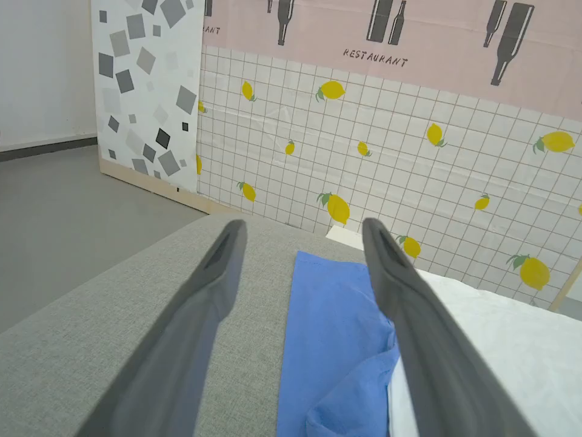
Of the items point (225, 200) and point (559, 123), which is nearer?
point (559, 123)

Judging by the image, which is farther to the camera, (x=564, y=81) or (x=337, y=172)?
(x=337, y=172)

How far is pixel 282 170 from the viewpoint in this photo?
1.030 m

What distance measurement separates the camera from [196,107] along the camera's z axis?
1061 millimetres

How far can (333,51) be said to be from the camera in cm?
82.9

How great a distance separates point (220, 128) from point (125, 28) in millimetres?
515

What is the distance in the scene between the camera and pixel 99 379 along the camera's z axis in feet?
0.763

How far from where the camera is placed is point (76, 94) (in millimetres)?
1549

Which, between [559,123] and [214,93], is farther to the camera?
[214,93]

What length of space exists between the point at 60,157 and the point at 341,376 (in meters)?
1.858

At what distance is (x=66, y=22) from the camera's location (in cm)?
137.2

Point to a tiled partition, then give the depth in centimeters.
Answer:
(421, 152), 83.9 centimeters

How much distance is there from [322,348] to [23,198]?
4.628ft

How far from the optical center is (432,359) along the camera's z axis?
0.073 metres

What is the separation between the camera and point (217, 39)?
94.1 cm

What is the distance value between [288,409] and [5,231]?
1204 mm

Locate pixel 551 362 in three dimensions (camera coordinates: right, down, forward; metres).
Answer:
(0.275, 0.153, 0.307)

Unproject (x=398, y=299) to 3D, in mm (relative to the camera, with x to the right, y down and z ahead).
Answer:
(33, 25, 93)
